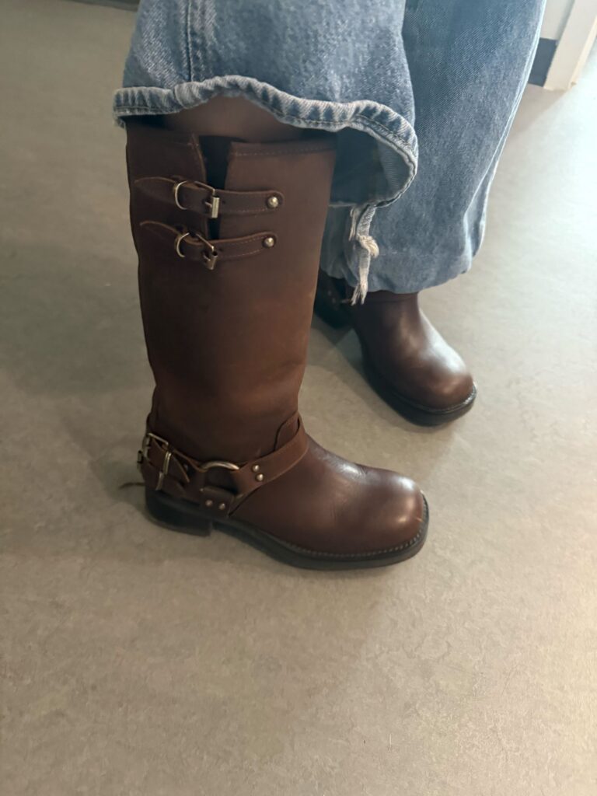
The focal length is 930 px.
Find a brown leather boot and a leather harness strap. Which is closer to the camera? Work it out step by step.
Brown leather boot: pixel (245, 354), depth ~ 77.1 cm
Leather harness strap: pixel (200, 473), depth ~ 86.9 cm
Compare the depths: 77.1 < 86.9
Closer to the camera: brown leather boot
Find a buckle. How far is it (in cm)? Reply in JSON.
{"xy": [145, 452], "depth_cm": 89.9}
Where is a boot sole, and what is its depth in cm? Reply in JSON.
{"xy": [271, 543], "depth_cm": 91.2}
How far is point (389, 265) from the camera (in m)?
1.012
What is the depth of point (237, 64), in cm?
64.1
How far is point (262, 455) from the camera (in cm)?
86.9
